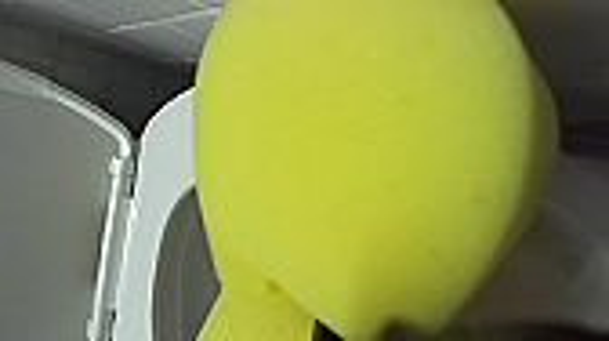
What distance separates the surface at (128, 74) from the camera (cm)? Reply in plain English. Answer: The image puts the surface at (128, 74) at a depth of 58.7 cm.
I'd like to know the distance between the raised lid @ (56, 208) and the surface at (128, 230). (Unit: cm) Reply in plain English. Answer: The actual distance between the raised lid @ (56, 208) and the surface at (128, 230) is close to 7.5 cm.
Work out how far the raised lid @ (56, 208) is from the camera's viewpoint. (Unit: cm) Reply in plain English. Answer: By my estimate, the raised lid @ (56, 208) is 33.4 cm from the camera.
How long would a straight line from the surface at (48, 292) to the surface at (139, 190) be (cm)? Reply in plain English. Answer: As the crow flies, the surface at (48, 292) to the surface at (139, 190) is 14.0 cm.
